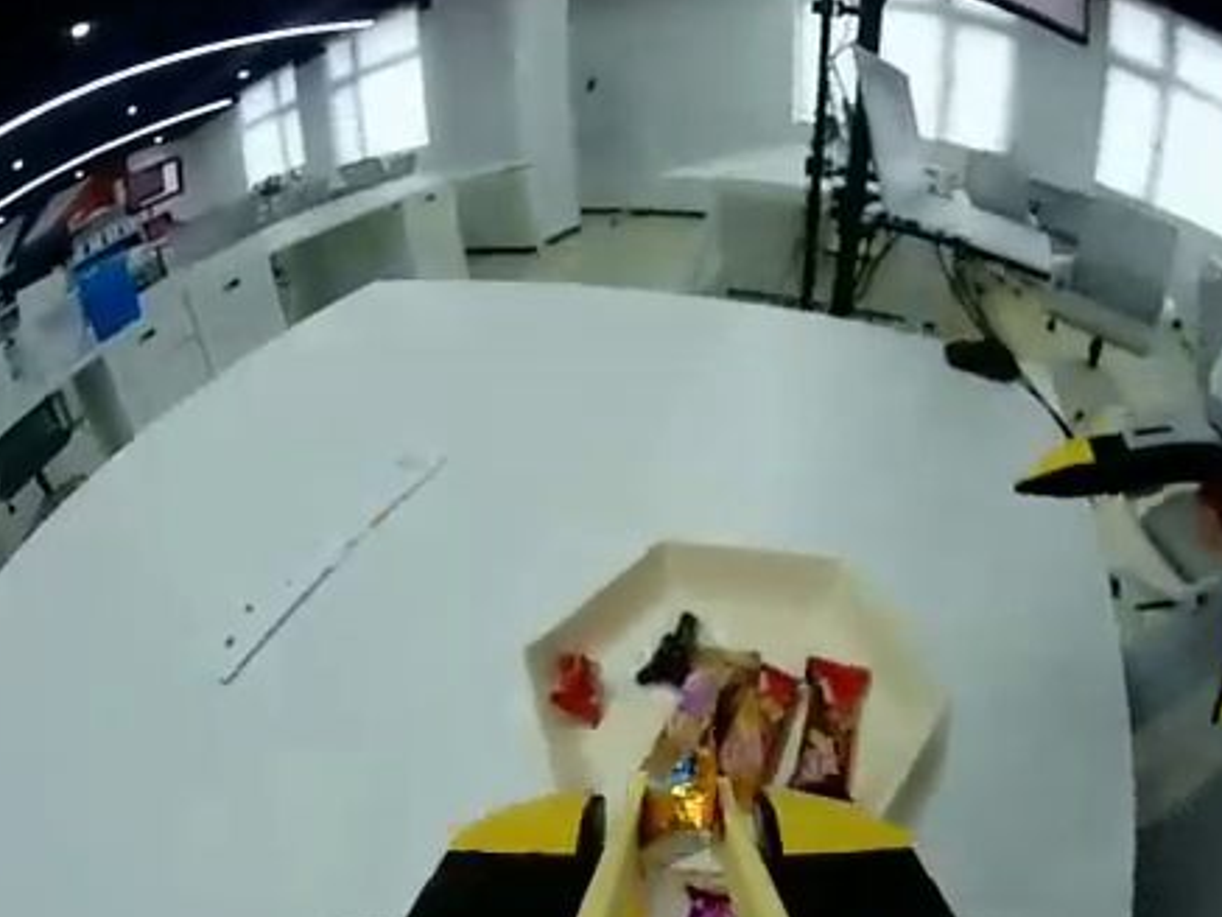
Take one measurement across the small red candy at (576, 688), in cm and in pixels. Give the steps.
Real size ≈ 3.8 cm
Endpoints: (576, 655), (576, 725)
Apparent size = 725 - 655 = 70 px
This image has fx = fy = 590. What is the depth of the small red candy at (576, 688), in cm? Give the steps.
Depth = focal length × real size / apparent size = 590 × 3.8 / 70 = 32.0 cm
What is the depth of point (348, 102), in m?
3.580
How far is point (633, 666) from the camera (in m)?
0.335
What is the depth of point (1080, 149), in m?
2.686
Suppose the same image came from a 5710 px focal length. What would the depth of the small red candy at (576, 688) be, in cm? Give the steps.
Depth = focal length × real size / apparent size = 5710 × 3.8 / 70 = 310.0 cm
